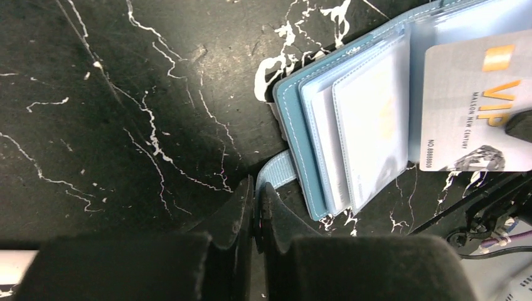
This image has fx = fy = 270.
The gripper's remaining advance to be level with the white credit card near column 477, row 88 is 2.4cm.
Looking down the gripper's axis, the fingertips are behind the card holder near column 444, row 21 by 4.6cm.
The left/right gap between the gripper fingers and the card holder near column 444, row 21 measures 8.9cm right.
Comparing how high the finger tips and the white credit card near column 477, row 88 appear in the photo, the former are lower.
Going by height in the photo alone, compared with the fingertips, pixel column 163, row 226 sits lower.
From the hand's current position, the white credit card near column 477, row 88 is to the right.
